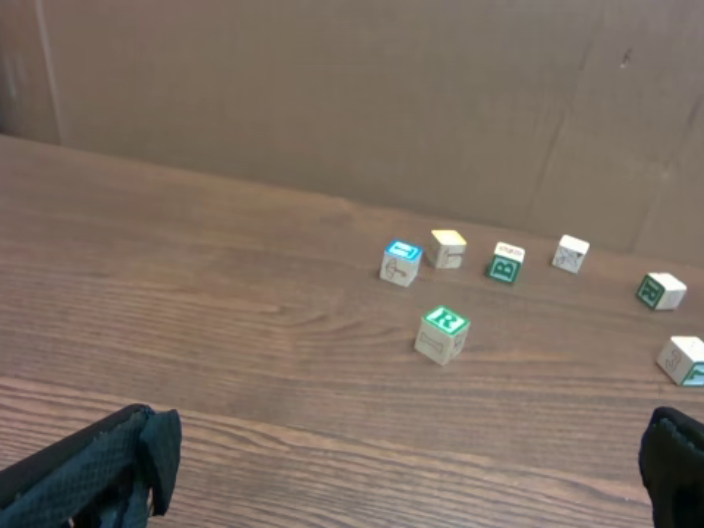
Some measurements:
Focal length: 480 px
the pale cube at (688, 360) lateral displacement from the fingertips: right 24.6 centimetres
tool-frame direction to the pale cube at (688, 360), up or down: down
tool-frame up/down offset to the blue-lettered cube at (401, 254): down 11.6 centimetres
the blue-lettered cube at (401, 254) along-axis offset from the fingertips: 33.8 centimetres
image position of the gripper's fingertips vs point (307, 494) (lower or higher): higher
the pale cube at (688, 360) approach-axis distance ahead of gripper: 24.7 centimetres
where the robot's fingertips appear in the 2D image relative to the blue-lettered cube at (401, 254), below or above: below
